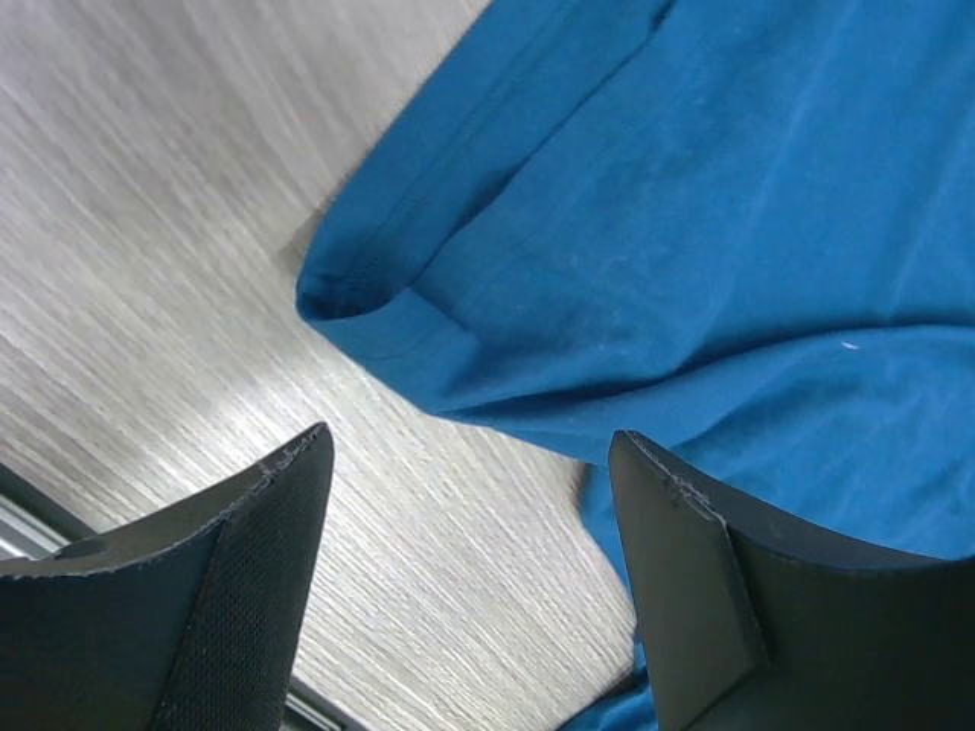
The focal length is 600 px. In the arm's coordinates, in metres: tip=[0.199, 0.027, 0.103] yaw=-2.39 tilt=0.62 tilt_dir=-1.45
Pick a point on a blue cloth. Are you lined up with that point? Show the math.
Blue cloth: at (678, 221)
Spot straight below the gripper: (401, 354)
Gap right in the image: about 0.125 m
Gap up in the image: about 0.036 m
Image right, in the arm's axes = (cos(yaw), sin(yaw)) = (cos(-2.39), sin(-2.39)) = (-0.731, -0.683)
Image up, in the arm's axes = (-sin(yaw), cos(yaw)) = (0.683, -0.731)
Move = gap right * image right + gap up * image up = 0.125 * (-0.731, -0.683) + 0.036 * (0.683, -0.731) = (-0.067, -0.112) m
Target = tip + move = (0.199, 0.027) + (-0.067, -0.112) = (0.132, -0.085) m
Length of the move = sqrt((-0.067)^2 + (-0.112)^2) = 0.131 m
Lined up (within 0.02 m)? 0.131 >= 0.02, so no
